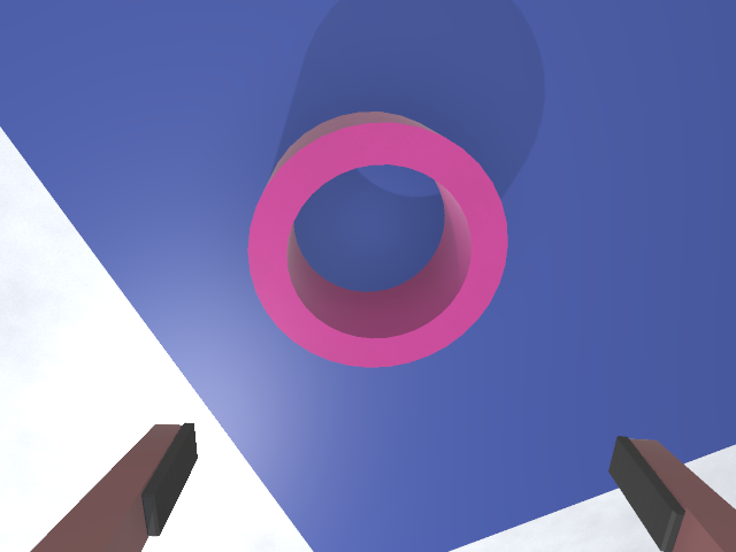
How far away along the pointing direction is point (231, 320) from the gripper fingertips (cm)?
~14.5 cm
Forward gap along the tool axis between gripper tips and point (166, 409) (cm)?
~14.5 cm
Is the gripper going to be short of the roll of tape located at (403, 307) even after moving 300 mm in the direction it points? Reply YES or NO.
NO
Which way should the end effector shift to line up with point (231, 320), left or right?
left
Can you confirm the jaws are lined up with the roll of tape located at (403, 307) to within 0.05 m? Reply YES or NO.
YES
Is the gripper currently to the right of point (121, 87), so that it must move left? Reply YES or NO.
YES
